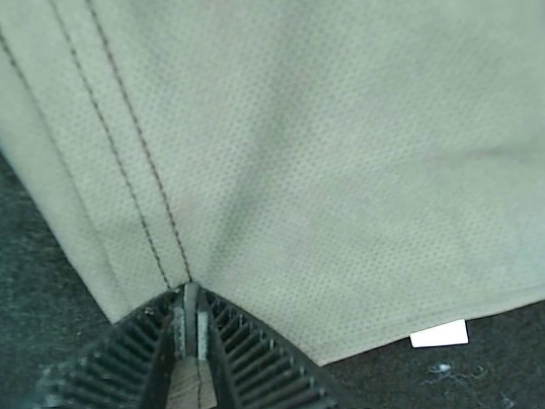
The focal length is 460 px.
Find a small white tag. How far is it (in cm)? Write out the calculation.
Pixel: (439, 336)
Opposite edges: (410, 340), (466, 331)
Size in the image = sqrt((466 - 410)**2 + (340 - 331)**2) = 57 px
True size ~ 2.0 cm
Depth = focal length * true size / size in the image = 460 * 2.0 / 57 = 16.1 cm
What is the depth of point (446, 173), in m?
0.145
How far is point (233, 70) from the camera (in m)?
0.130
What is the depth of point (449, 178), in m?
0.146
